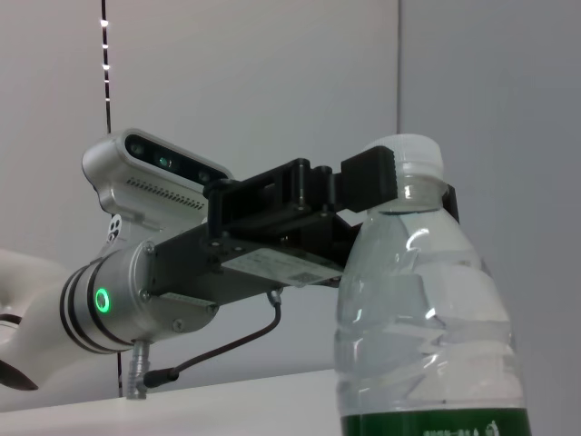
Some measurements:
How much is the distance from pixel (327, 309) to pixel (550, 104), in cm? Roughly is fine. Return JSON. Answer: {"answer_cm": 41}
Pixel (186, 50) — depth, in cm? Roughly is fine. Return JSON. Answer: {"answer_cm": 72}
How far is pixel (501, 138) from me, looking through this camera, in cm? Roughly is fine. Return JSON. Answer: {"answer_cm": 60}
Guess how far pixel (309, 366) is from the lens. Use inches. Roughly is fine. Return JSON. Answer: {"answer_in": 31}
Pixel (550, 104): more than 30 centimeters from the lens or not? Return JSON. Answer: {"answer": true}
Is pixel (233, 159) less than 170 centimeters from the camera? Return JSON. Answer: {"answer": true}
